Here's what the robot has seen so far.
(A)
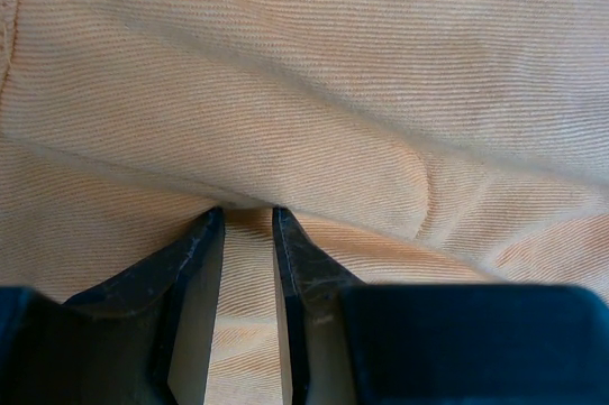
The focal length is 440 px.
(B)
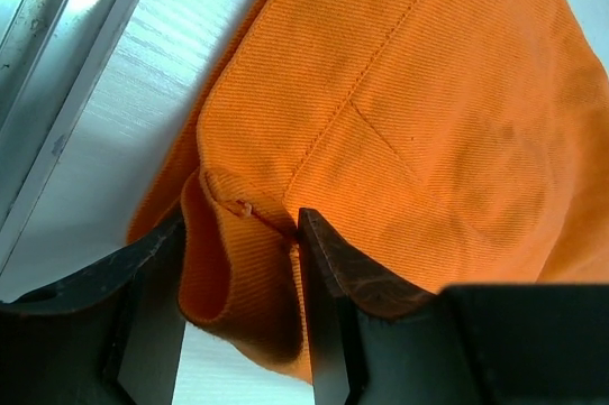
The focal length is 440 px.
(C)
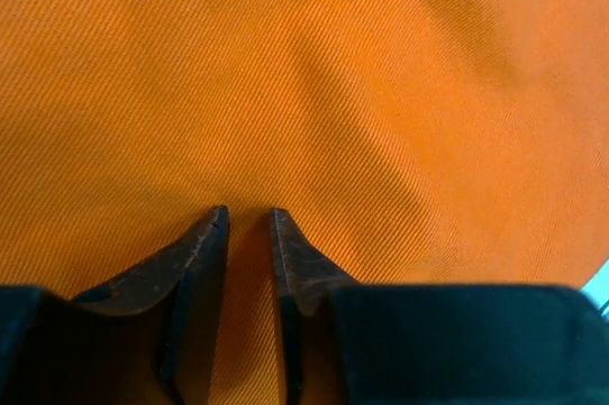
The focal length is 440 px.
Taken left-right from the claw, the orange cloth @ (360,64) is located 3.7 cm right.
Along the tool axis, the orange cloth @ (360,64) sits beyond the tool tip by 3.6 cm.
